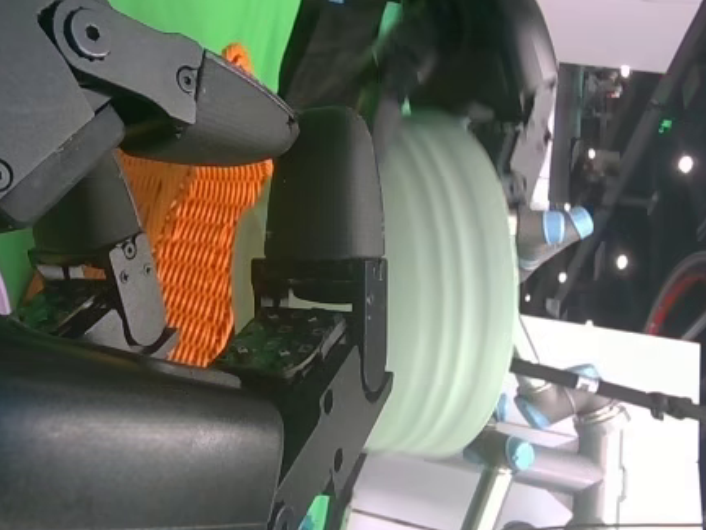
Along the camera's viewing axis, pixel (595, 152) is 5.566 m out.
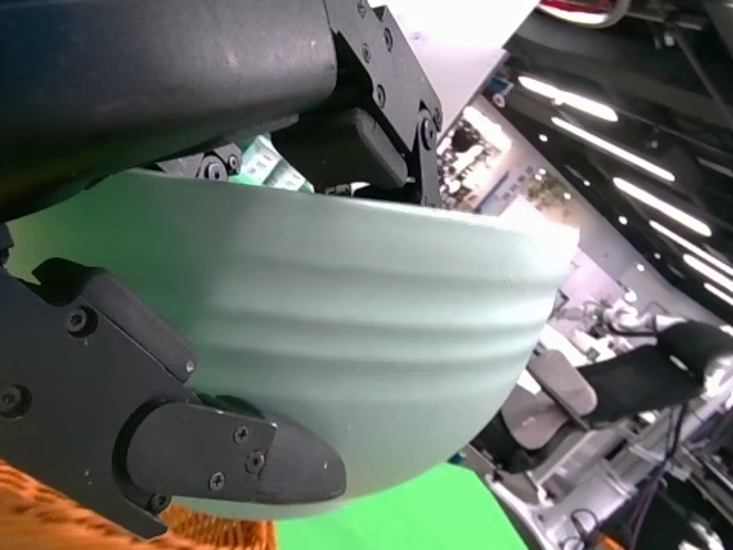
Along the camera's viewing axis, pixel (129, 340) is 0.100 m out.
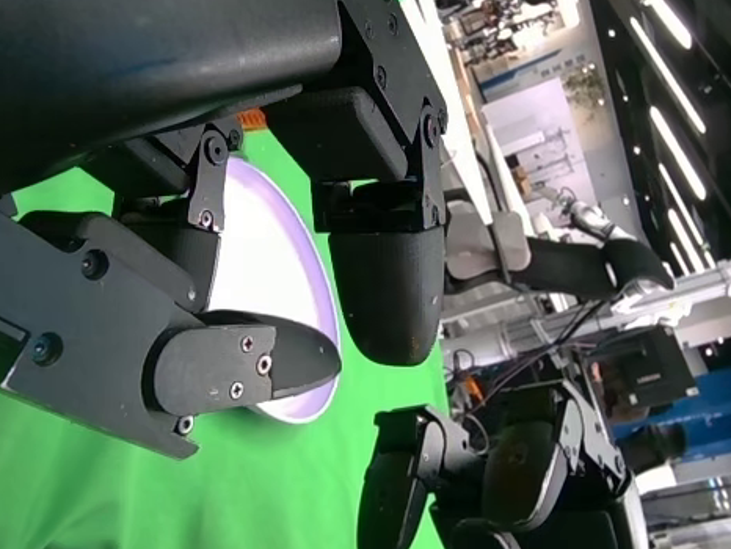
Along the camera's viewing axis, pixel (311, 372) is 0.130 m out.
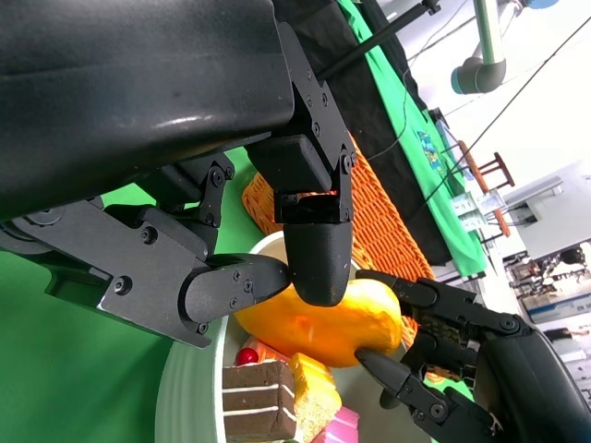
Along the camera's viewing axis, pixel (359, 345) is 0.264 m out.
